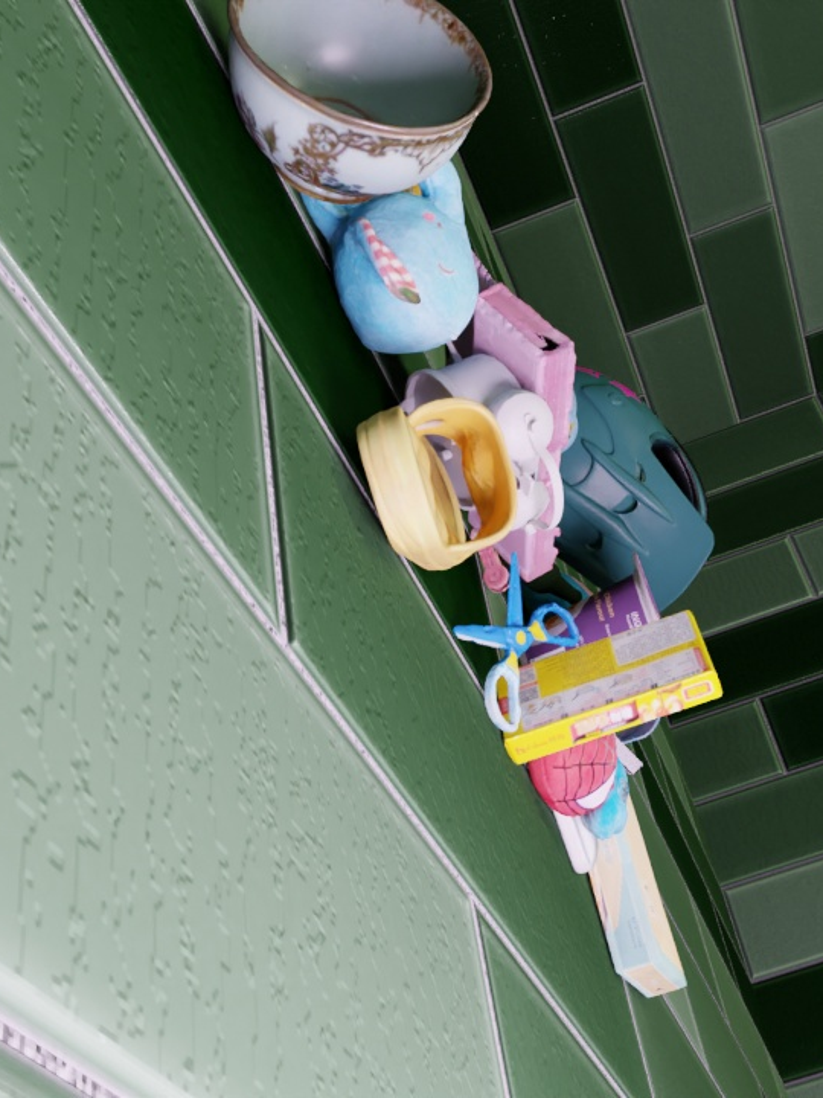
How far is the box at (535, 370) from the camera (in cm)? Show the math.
Edges: (497, 282), (529, 582)
Real span parallel to the image plane: about 23.2 cm
Apparent span = sqrt((529 - 497)^2 + (582 - 282)^2) = 302 px
Focal length: about 1400 px
Distance from the camera = focal length * real span / apparent span = 1400 * 23.2 / 302 = 107.5 cm
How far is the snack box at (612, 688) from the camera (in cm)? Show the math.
Edges: (503, 739), (716, 670)
Real span parallel to the image plane: about 15.7 cm
Apparent span = sqrt((716 - 503)^2 + (739 - 670)^2) = 224 px
Distance from the camera = focal length * real span / apparent span = 1400 * 15.7 / 224 = 98.1 cm
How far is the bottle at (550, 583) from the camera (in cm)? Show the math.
Edges: (521, 590), (591, 590)
Real span parallel to the image plane: about 6.3 cm
Apparent span = 591 - 521 = 70 px
Distance from the camera = focal length * real span / apparent span = 1400 * 6.3 / 70 = 126.0 cm
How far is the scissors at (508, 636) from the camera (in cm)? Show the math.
Edges: (571, 612), (485, 710)
Real span parallel to the image plane: about 9.0 cm
Apparent span = sqrt((571 - 485)^2 + (710 - 612)^2) = 130 px
Distance from the camera = focal length * real span / apparent span = 1400 * 9.0 / 130 = 96.9 cm
